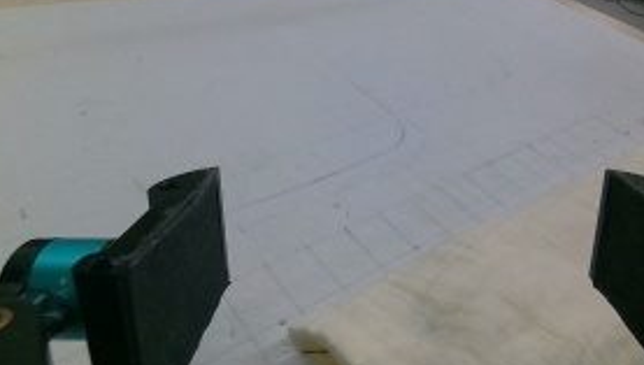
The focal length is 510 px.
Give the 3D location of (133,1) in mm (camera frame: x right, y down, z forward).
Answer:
(-133, -129, 367)

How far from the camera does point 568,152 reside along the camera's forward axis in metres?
0.29

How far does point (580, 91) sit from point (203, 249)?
0.34 meters

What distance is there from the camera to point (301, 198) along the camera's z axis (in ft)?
0.75

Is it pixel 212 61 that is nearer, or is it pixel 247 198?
pixel 247 198

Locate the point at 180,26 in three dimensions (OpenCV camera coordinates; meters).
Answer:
(-0.095, -0.105, 0.345)

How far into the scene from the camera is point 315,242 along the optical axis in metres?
0.21

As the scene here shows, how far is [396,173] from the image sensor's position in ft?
0.83

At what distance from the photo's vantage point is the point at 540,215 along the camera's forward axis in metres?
0.20

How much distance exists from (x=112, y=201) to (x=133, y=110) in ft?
0.23

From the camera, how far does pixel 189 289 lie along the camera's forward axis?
8.5 centimetres

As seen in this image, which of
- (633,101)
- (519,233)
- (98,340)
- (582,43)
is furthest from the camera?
(582,43)

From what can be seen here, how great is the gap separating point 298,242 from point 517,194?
0.389ft

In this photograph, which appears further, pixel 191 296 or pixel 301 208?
pixel 301 208

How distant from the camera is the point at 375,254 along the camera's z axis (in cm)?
20.8

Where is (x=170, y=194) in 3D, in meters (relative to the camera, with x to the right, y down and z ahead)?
(-0.026, 0.002, 0.091)

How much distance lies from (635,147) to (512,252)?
0.18 metres

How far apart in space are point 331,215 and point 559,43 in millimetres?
317

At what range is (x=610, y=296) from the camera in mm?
91

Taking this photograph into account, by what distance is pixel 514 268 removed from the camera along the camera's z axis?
17.4 cm

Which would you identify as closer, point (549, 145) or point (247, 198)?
point (247, 198)

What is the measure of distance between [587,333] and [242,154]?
0.17 m

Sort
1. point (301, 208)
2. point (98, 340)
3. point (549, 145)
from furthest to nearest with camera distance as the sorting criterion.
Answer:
point (549, 145), point (301, 208), point (98, 340)
